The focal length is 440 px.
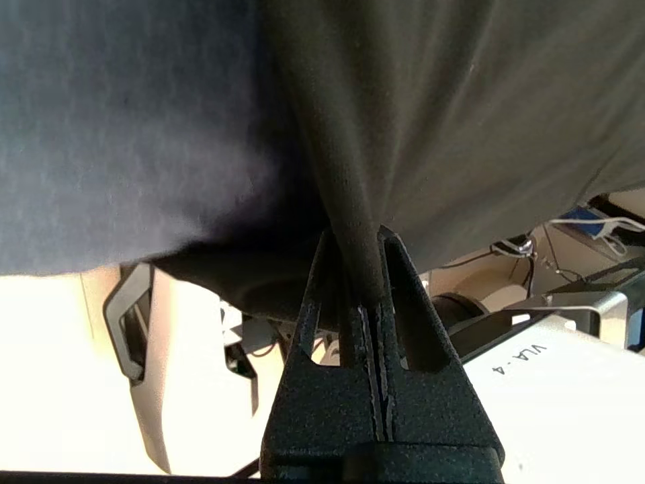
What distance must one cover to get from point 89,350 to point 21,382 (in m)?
0.114

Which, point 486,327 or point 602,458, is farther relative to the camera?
point 486,327

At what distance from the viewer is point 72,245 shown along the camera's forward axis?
0.383ft

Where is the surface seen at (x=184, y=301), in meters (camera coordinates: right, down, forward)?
(-0.172, 0.074, 0.540)

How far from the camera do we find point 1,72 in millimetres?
75

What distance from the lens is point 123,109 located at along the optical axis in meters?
0.091

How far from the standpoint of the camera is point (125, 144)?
0.098 m

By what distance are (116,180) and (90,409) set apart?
90.1cm

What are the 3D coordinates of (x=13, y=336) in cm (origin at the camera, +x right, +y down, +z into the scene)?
(-50.8, 15.5, 70.6)

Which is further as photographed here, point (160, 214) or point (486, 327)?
point (486, 327)

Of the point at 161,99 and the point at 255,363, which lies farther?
the point at 255,363

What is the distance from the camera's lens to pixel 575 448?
0.935ft

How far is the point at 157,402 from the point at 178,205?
56.8 cm

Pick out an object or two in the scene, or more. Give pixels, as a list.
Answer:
- black cloth [353,222]

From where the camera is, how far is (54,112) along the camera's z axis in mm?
85

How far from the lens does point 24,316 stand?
703mm

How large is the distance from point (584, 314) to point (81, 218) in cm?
44.9

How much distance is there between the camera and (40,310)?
714 millimetres
